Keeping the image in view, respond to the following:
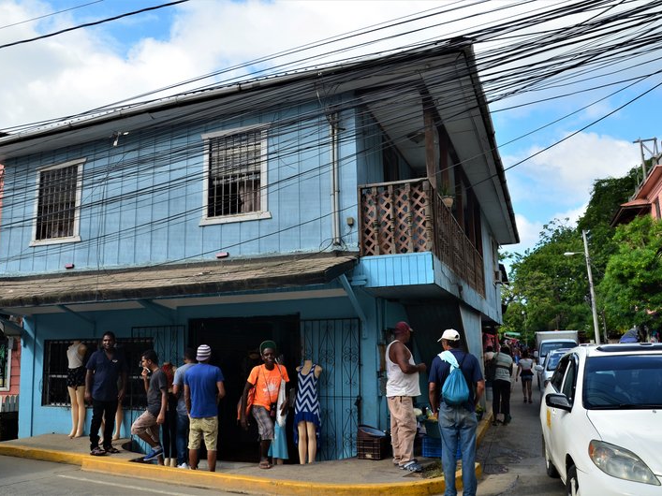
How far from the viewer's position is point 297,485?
24.0ft

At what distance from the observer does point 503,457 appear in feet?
30.9

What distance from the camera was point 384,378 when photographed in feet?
31.2

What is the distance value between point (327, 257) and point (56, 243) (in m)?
6.04

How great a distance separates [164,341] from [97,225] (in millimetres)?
2687

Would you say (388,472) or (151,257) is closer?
(388,472)

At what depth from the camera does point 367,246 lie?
9.50m

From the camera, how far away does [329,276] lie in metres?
8.10

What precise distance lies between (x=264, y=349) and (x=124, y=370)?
2.81m

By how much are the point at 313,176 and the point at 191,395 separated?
4.02 metres

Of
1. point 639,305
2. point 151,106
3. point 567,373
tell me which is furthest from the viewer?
point 639,305

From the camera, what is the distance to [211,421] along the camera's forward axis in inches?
322

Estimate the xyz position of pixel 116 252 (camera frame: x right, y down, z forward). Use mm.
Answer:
(-4096, 80, 11507)

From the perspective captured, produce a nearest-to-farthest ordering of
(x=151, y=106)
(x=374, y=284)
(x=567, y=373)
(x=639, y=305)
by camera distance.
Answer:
(x=567, y=373) < (x=374, y=284) < (x=151, y=106) < (x=639, y=305)

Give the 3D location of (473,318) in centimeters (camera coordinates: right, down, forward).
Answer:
(318, 158, 1362)

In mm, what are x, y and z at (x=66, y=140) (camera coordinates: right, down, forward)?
(-5302, -2153, 12079)

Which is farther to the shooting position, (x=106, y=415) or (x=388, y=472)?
(x=106, y=415)

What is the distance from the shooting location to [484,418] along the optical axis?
12.5 meters

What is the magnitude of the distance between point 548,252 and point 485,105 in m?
40.6

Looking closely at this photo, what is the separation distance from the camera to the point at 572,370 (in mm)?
6598

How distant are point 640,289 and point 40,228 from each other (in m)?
19.3

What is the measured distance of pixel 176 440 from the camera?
29.1ft
